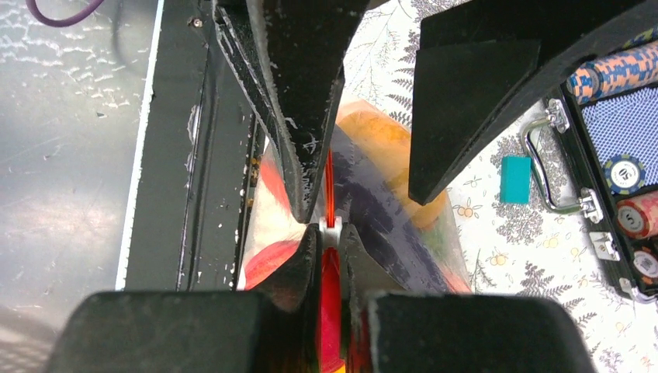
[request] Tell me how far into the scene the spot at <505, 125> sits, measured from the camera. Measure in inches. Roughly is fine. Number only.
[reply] 4
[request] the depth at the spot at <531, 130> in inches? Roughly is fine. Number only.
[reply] 14
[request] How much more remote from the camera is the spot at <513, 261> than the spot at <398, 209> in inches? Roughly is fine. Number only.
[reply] 7
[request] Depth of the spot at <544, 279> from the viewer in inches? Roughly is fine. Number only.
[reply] 14
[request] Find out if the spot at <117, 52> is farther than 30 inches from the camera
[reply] No.
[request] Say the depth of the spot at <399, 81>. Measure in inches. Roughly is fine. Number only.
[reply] 15
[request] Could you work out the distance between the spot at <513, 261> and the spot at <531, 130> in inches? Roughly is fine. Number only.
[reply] 6
